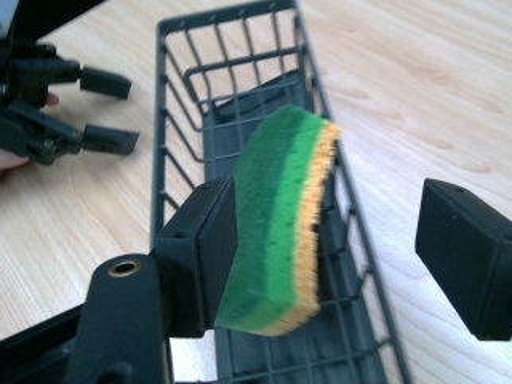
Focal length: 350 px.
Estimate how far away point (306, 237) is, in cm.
14.0
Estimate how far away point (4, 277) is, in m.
0.257
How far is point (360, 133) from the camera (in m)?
0.291
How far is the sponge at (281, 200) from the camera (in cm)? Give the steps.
Real span ≈ 9.6 cm
Edges: (264, 334), (294, 106)
Span in pixels = sqrt((294 - 264)^2 + (334 - 106)^2) = 230 px
Depth = focal length * real span / span in pixels = 350 * 9.6 / 230 = 14.6 cm
